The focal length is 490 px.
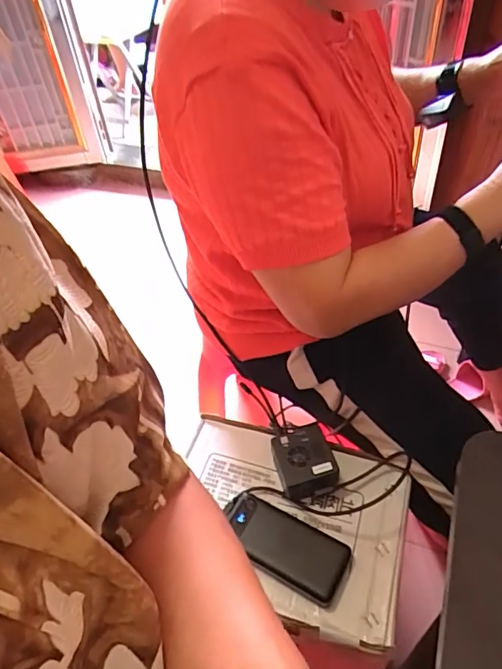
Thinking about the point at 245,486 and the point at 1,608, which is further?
the point at 245,486

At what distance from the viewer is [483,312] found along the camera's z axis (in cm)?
115.0

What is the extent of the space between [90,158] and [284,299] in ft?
5.88

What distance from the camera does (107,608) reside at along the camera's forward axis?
0.23m

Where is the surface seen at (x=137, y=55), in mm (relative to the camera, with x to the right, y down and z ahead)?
(-503, -1241, 2189)

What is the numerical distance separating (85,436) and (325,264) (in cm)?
35.6

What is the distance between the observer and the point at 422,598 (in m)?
1.00

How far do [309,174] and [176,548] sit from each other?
1.212 ft

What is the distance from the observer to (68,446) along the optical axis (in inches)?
9.08

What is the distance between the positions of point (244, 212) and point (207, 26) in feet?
0.64

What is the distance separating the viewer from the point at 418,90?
0.88 m

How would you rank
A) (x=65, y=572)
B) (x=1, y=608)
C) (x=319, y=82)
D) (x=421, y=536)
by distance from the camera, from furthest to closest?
(x=421, y=536), (x=319, y=82), (x=65, y=572), (x=1, y=608)

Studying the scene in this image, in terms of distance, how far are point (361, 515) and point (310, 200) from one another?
15.74 inches

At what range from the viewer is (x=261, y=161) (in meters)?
0.47

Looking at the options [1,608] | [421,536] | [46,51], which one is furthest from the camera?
[46,51]

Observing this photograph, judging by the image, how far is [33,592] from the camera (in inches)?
7.83

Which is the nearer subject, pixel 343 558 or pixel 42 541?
pixel 42 541

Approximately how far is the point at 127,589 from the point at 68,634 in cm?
3.0

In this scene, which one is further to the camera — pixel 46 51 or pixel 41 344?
pixel 46 51

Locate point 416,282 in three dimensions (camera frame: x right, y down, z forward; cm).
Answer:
(18.6, -5.9, 55.4)

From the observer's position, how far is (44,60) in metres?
1.80

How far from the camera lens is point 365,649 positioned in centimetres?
54.5

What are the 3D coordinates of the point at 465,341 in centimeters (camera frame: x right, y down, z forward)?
(55.0, 1.9, 126.3)
